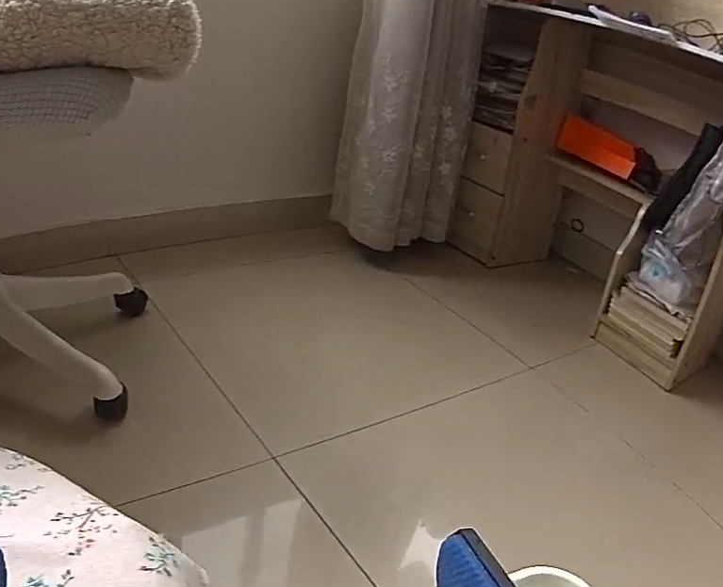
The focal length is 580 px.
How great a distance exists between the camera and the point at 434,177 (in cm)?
145.1

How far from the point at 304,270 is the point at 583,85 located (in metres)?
0.970

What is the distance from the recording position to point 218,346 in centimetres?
101.0

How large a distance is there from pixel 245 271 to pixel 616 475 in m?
0.881

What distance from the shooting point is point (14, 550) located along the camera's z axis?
0.285 metres

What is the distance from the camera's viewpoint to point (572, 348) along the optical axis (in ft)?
4.133

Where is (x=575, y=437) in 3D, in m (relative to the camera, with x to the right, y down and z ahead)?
(0.388, 0.235, 0.961)

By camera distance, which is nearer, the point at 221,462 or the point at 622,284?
the point at 221,462

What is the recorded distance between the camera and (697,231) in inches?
40.93

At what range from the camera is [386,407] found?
938 mm

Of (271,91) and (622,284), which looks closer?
(622,284)

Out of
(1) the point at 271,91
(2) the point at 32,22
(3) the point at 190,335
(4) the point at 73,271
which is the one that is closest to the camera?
(2) the point at 32,22

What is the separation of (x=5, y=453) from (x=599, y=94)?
1.615 meters

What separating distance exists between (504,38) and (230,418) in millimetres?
1256

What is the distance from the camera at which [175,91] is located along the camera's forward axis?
124.3 centimetres

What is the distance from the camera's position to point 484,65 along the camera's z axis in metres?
1.482

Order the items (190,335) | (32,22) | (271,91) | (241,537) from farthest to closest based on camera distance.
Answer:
(271,91), (190,335), (241,537), (32,22)

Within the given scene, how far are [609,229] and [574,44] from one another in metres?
0.545

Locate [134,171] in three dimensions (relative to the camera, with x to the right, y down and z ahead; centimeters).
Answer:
(-51.1, -29.8, 126.0)

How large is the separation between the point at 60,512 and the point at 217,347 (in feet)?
2.205

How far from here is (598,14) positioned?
1.079m

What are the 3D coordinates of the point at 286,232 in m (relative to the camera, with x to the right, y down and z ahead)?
(-0.197, -0.164, 1.542)

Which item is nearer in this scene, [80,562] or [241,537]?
[80,562]
